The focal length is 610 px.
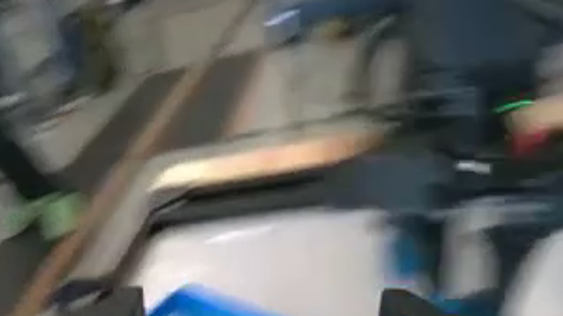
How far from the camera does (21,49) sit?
451.8cm

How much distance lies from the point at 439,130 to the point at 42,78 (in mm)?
4672

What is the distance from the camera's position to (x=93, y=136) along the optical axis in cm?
366.4

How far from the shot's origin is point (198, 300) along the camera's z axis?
1.677 feet

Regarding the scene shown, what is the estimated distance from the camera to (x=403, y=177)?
0.314 metres

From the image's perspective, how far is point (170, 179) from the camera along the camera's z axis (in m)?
0.859

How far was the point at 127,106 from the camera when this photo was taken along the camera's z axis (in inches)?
155.55

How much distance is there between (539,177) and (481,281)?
2.66 inches

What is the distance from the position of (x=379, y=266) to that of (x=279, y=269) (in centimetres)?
10.1

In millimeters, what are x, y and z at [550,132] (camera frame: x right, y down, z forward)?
(286, -25, 696)

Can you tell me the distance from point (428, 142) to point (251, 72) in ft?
11.705

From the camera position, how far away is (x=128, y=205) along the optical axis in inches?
106.72

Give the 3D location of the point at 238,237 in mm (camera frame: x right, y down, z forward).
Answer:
(-51, 91, 688)

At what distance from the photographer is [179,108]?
12.024 ft

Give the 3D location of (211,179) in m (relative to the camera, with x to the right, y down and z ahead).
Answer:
(-0.096, 0.030, 0.818)

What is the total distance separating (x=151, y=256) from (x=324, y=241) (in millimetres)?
209

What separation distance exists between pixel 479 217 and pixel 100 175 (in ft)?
9.758

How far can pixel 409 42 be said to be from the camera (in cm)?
30.2
